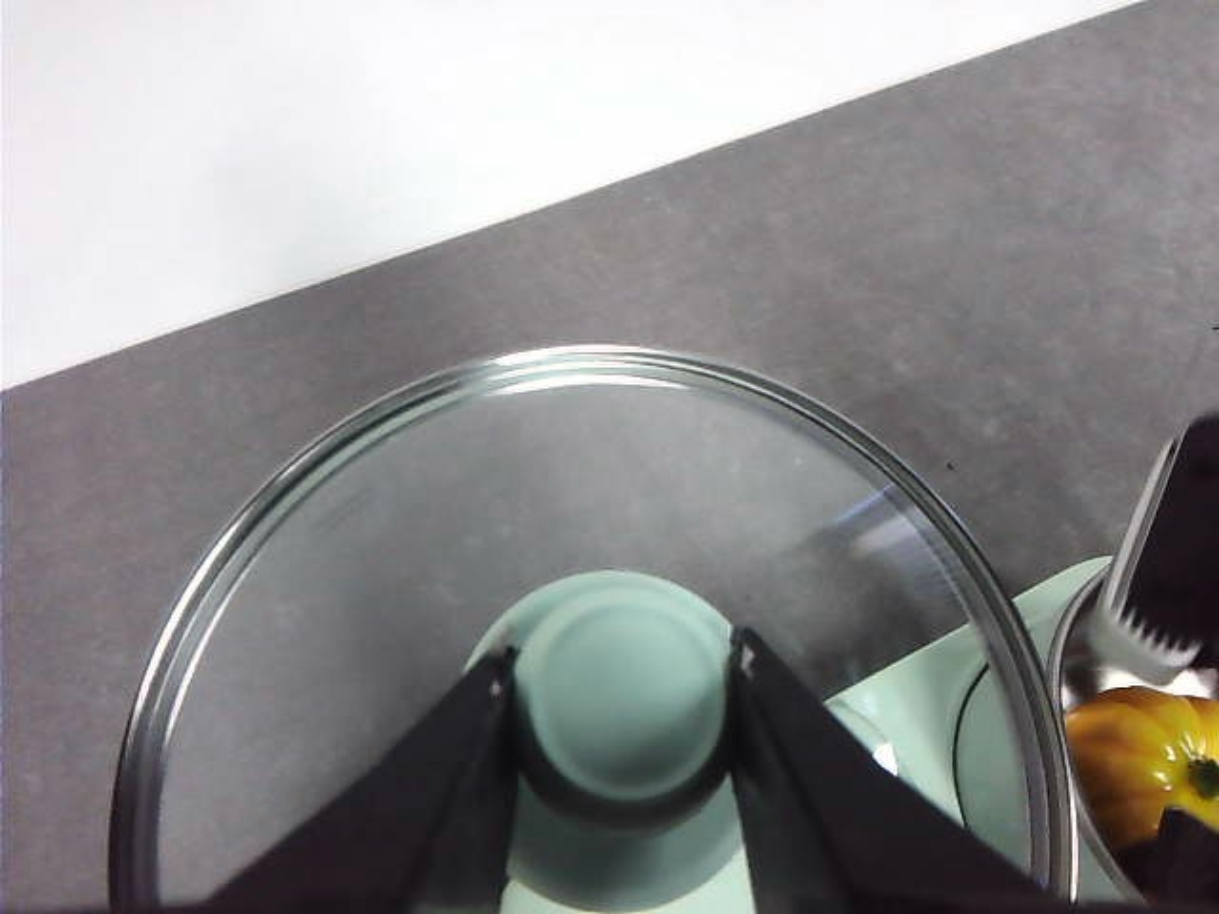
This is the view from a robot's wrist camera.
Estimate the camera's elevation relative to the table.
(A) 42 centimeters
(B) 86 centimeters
A

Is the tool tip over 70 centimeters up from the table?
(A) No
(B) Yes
A

